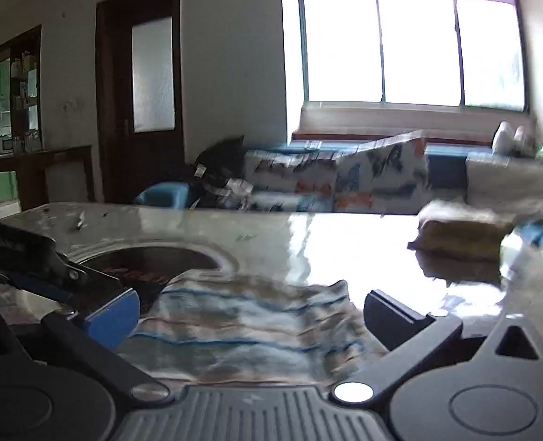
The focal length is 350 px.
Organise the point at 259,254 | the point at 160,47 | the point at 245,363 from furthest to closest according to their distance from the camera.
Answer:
the point at 160,47, the point at 259,254, the point at 245,363

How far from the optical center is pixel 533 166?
63.19 inches

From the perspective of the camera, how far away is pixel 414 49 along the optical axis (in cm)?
244.3

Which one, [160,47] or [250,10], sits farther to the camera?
[160,47]

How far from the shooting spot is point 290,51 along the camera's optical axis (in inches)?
88.47

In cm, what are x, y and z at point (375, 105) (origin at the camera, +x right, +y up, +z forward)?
(81.8, 88.6, 253.9)

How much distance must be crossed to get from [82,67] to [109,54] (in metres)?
0.27

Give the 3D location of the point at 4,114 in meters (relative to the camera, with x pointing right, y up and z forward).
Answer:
(-3.626, 1.422, 3.560)

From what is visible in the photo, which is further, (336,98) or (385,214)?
(336,98)

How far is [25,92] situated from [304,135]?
296.7cm

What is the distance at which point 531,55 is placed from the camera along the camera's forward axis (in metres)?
2.04

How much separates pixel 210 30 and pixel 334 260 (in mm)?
2213

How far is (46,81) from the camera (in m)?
2.58

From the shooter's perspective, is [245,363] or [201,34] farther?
[201,34]

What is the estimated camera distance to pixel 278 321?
0.28 metres

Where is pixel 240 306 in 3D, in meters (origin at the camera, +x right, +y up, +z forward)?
(-0.026, -0.074, 0.294)

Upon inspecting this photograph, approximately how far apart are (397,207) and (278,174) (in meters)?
0.71

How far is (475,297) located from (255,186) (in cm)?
177.4

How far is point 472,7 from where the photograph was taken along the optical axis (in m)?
2.16

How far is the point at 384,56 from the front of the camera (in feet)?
8.29

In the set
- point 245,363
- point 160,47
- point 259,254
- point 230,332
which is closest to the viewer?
point 245,363

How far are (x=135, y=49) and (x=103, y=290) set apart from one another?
119.52 inches

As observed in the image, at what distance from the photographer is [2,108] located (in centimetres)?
348.6
